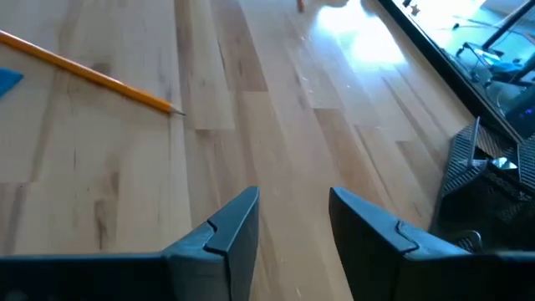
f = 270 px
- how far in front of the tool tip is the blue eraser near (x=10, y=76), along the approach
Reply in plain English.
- In the pointing direction, the distance still to close between the jaws and the blue eraser near (x=10, y=76) is 101 millimetres.
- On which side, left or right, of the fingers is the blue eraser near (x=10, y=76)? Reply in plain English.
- The blue eraser near (x=10, y=76) is positioned to the gripper's left.
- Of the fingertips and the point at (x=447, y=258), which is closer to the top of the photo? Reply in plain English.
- The fingertips are nearer the top of the photo than the point at (x=447, y=258).
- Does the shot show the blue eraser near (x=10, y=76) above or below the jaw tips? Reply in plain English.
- The blue eraser near (x=10, y=76) appears above the jaw tips in the shot.
